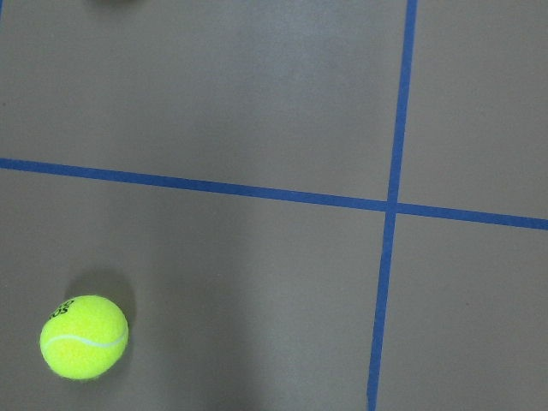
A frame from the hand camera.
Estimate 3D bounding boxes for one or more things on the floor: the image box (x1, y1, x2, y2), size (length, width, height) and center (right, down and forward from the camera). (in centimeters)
- yellow tennis ball: [39, 295, 128, 380], [6.2, 5.9, 6.6], [-15.5, 10.9, 34.5] cm

